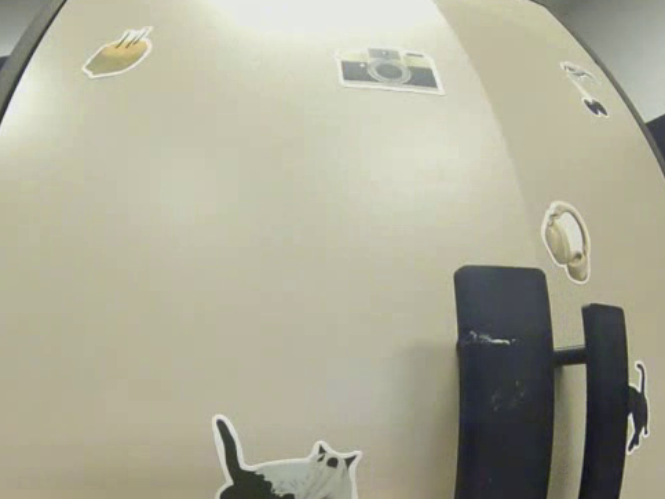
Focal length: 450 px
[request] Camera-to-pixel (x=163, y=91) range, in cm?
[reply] 20.2 centimetres
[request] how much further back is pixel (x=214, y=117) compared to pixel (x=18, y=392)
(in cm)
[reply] 6.6 centimetres
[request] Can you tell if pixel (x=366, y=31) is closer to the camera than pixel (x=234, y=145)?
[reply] no
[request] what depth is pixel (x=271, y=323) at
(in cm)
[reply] 15.9 centimetres
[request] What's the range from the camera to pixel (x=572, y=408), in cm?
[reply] 16.5 centimetres
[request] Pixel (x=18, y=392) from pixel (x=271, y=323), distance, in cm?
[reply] 10.7 centimetres
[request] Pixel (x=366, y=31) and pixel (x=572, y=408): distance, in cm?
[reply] 25.5 centimetres
